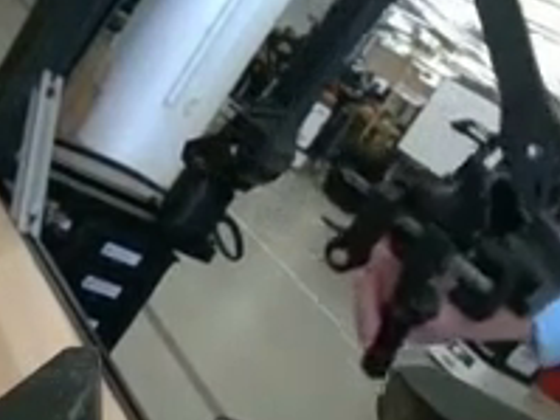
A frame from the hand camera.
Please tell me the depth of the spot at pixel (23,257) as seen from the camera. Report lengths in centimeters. Around 69.2 centimeters
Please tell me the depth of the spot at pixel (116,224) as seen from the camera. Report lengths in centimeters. Around 92.8 centimeters
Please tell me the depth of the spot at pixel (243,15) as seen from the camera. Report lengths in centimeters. Around 342.7 centimeters
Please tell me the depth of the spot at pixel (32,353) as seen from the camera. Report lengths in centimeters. Around 56.4 centimeters
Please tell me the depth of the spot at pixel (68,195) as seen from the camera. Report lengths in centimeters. Around 88.4 centimeters
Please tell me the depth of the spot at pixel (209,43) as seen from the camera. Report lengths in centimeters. Around 345.2 centimeters
